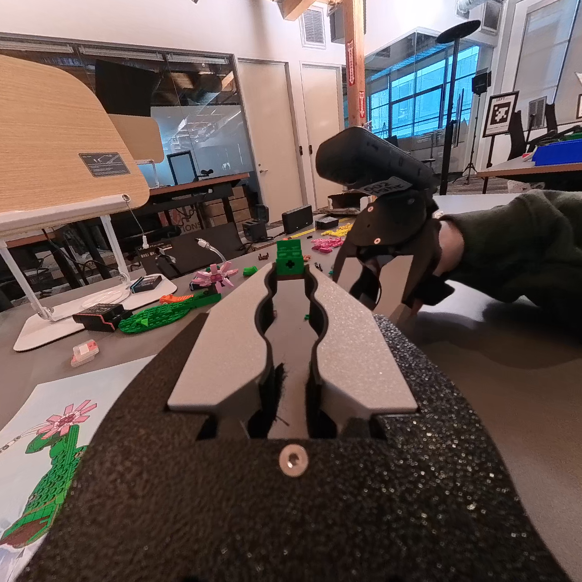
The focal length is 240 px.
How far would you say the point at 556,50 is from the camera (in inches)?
164.77

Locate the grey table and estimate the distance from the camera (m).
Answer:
(503,409), 0.163 m

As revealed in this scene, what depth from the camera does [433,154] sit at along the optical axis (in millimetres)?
4872

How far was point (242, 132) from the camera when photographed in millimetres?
3925

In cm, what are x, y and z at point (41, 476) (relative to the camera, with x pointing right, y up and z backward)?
(-17.1, -12.7, -16.8)

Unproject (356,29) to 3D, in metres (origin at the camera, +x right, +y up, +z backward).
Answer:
(0.807, 3.235, -3.018)

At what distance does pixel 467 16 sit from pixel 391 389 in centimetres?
680.5

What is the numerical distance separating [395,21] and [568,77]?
3.206 meters

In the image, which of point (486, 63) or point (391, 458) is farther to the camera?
point (486, 63)

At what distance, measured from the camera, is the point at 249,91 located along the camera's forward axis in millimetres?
3780

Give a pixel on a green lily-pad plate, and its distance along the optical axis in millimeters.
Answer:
(157,318), 344 millimeters

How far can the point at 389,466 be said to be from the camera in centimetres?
4.9

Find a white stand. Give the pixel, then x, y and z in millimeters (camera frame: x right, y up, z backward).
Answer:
[63, 315], at (-381, -40, -408)

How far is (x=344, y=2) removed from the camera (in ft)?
9.848

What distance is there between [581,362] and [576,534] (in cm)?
13.4

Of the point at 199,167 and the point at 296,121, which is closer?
the point at 199,167

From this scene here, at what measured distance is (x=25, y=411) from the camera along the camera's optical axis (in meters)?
0.230

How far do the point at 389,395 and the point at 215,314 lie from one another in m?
0.066

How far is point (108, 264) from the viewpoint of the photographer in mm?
3162

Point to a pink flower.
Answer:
[215, 277]

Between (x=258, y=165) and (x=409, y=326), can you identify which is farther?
(x=258, y=165)
